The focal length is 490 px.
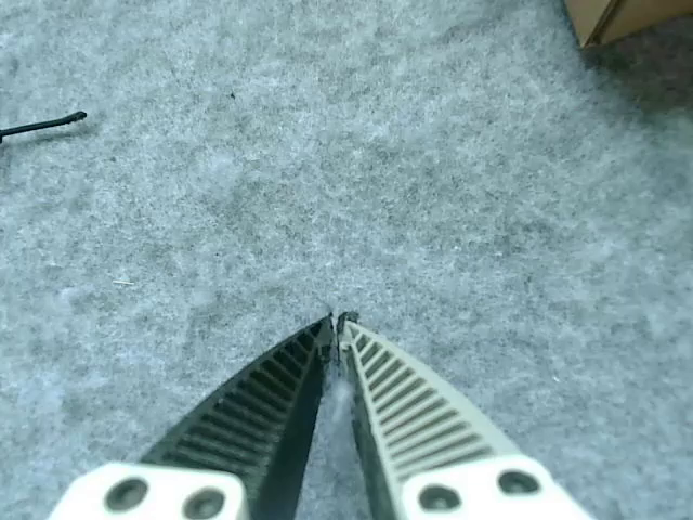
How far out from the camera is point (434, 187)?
135 mm

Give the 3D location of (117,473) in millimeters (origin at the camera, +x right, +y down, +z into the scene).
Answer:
(-34, 32, 74)

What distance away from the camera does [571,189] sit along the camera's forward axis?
5.04 inches

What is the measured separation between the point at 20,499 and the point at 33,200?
95 mm

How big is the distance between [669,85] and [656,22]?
0.02m

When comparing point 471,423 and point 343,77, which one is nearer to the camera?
point 471,423

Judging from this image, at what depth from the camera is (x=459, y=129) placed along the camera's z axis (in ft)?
0.44

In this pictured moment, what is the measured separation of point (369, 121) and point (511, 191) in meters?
0.04

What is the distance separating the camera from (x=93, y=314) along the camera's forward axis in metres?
0.15

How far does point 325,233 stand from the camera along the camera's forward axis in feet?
0.46

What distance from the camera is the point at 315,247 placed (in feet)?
0.46

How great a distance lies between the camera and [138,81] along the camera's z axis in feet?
0.50

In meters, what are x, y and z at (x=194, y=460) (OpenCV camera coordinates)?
(-0.025, 0.034, 0.082)

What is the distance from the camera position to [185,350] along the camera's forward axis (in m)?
0.14

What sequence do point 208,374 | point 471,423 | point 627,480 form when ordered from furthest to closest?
point 208,374, point 627,480, point 471,423

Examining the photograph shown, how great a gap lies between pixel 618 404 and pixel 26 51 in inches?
8.17

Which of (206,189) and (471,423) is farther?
(206,189)

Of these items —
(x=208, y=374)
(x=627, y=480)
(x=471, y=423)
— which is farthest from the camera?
(x=208, y=374)

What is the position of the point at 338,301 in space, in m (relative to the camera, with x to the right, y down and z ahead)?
(-0.002, 0.012, 0.138)

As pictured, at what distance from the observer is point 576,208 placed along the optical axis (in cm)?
12.8

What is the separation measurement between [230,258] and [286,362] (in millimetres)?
45

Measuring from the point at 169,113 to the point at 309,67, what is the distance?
0.149 ft
